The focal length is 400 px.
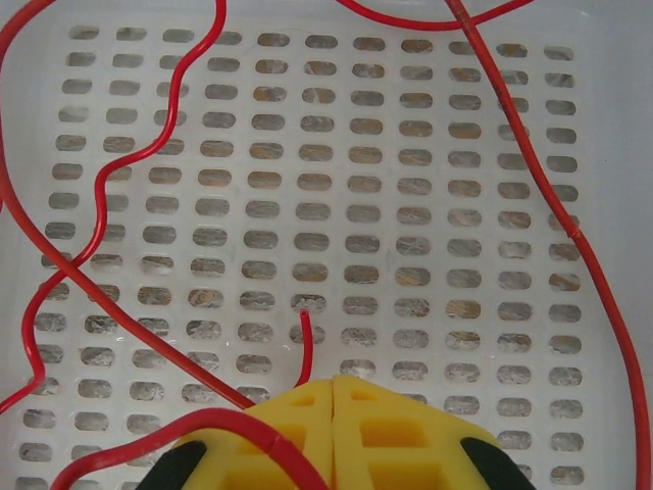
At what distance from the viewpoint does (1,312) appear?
0.12m

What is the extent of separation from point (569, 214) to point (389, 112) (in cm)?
6.4

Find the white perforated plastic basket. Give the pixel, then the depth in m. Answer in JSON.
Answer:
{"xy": [430, 209], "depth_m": 0.124}

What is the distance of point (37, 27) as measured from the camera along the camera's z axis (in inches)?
4.85

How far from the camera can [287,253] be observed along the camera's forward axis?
122 millimetres

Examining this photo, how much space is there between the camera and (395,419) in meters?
0.07

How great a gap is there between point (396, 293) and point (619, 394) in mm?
72

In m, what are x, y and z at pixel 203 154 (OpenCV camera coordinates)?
(-0.039, -0.028, 0.125)

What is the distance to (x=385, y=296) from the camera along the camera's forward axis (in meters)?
0.12

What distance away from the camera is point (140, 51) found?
4.96 inches

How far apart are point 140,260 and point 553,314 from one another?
127 mm

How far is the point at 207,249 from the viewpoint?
122 millimetres

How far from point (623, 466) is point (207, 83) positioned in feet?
0.56

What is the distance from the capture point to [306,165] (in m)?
0.12

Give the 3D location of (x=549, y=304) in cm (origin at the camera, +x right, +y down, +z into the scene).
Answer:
(6.7, 1.8, 12.0)
